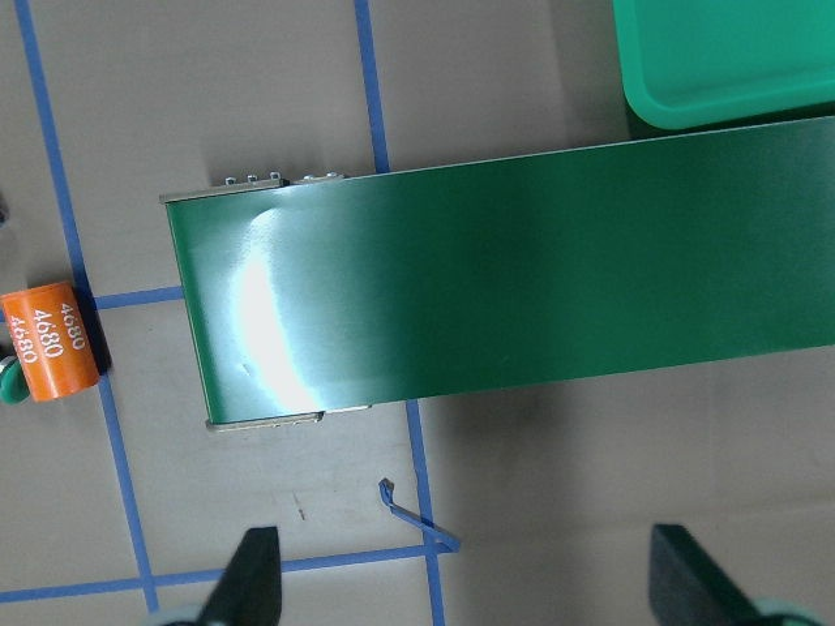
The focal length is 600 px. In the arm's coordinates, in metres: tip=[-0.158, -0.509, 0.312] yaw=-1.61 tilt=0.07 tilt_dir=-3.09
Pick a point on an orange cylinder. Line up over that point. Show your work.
Orange cylinder: at (45, 322)
Spot straight below the gripper: (437, 339)
Gap right in the picture ≈ -0.276 m
Gap up in the picture ≈ 0.008 m
Picture right, in the arm's axes = (cos(yaw), sin(yaw)) = (cos(-1.61), sin(-1.61)) = (-0.039, -0.999)
Picture up, in the arm's axes = (-sin(yaw), cos(yaw)) = (0.999, -0.039)
Move = gap right · picture right + gap up · picture up = -0.276 · (-0.039, -0.999) + 0.008 · (0.999, -0.039) = (0.019, 0.275) m
New position = tip + move = (-0.158, -0.509) + (0.019, 0.275) = (-0.139, -0.234) m
Distance to move = √(0.019² + 0.275²) = 0.276 m
Lined up to begin with (within 0.02 m)? 0.276 ≥ 0.02, so no
